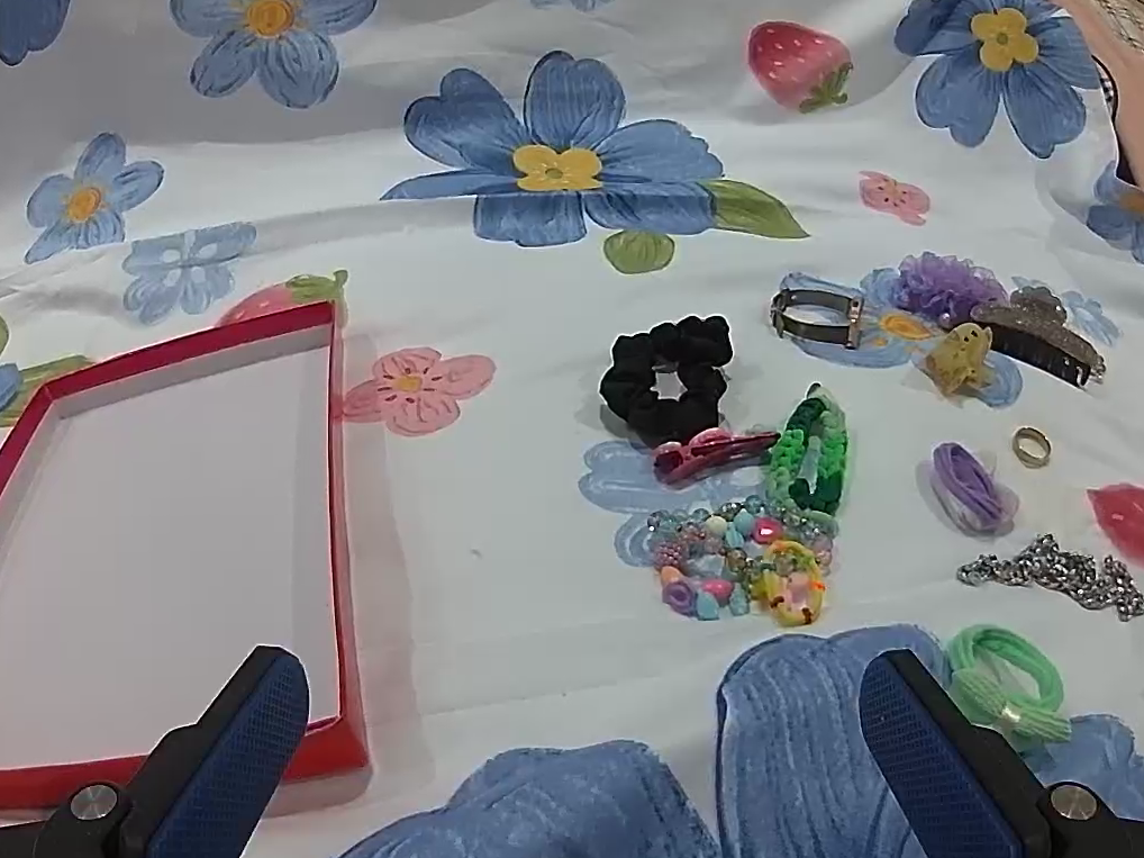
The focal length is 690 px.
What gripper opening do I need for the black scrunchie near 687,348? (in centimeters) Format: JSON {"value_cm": 6.0}
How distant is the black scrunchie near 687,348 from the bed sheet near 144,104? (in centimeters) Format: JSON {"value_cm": 51.5}
